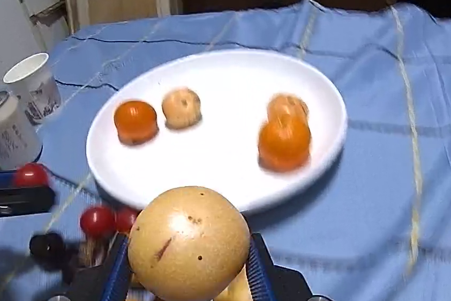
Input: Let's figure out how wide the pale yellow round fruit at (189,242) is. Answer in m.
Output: 0.04 m
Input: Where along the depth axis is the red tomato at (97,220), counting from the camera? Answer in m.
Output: 0.26 m
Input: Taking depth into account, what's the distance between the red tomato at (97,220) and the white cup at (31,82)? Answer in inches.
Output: 10 in
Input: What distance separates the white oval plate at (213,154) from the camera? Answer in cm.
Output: 31 cm
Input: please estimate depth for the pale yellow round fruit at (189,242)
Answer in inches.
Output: 4 in
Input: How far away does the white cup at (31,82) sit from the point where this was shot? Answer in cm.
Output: 40 cm
